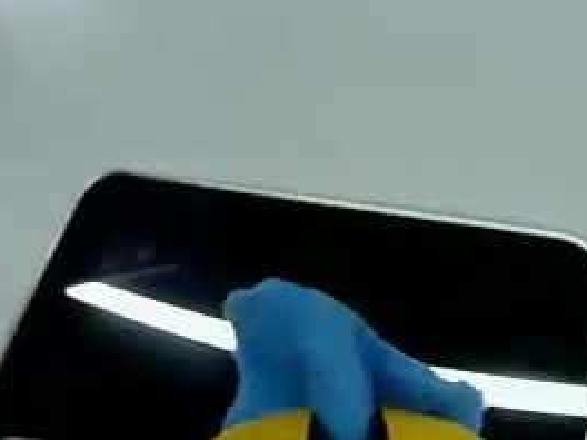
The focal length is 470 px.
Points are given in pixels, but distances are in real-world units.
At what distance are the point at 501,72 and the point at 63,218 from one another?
231 mm

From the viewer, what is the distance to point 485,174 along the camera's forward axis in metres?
0.168

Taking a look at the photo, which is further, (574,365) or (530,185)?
(530,185)

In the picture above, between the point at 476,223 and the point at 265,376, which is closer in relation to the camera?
the point at 265,376

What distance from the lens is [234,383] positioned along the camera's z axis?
152mm

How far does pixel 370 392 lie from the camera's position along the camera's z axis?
10.7 cm

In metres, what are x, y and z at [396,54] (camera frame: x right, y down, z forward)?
(0.050, -0.081, 0.216)

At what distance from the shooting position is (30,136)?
28.6cm

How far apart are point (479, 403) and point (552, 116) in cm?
12.4

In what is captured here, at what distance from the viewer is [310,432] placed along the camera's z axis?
0.095 m

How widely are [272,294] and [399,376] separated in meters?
0.040

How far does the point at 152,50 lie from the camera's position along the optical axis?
0.287 meters

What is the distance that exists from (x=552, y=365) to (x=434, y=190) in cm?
7.9

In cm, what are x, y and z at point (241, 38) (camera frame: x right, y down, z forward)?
(-3.2, -10.7, 26.1)

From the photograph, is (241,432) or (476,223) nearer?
(241,432)

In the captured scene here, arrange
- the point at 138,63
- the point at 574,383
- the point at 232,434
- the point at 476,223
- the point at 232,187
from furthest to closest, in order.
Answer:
the point at 138,63, the point at 232,187, the point at 476,223, the point at 574,383, the point at 232,434

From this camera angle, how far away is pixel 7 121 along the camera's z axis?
1.023ft

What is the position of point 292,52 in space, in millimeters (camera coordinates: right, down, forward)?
(-1, -89, 239)

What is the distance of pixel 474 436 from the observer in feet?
0.299

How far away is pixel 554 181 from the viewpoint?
6.19 inches

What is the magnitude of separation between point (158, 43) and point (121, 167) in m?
0.105

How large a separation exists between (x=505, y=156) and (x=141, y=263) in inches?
6.12

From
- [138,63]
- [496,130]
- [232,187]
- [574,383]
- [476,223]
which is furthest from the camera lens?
[138,63]
